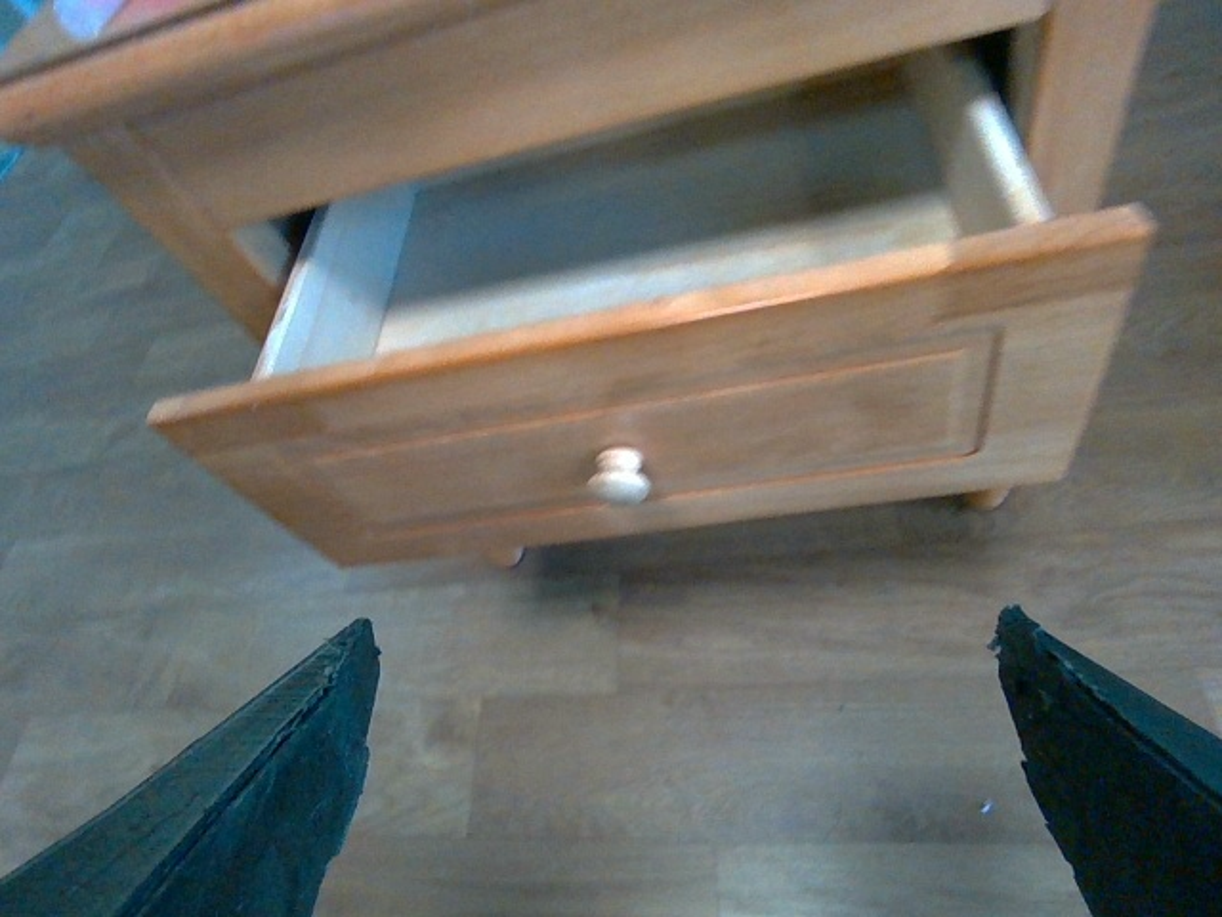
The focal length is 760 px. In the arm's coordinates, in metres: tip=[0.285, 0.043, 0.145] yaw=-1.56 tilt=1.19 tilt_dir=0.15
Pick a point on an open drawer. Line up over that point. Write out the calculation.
Open drawer: at (669, 409)
Where the gripper would land: below the image
Error right in the image ≈ -0.030 m
Error up in the image ≈ 0.157 m
Image right, in the arm's axes = (cos(yaw), sin(yaw)) = (cos(-1.56), sin(-1.56)) = (0.011, -1.000)
Image up, in the arm's axes = (-sin(yaw), cos(yaw)) = (1.000, 0.011)
Move = error right · image right + error up · image up = -0.030 · (0.011, -1.000) + 0.157 · (1.000, 0.011) = (0.157, 0.032) m
New position = tip + move = (0.285, 0.043) + (0.157, 0.032) = (0.442, 0.075) m
Length of the move = √(0.157² + 0.032²) = 0.160 m
Lined up to begin with (within 0.02 m)? 0.160 ≥ 0.02, so no
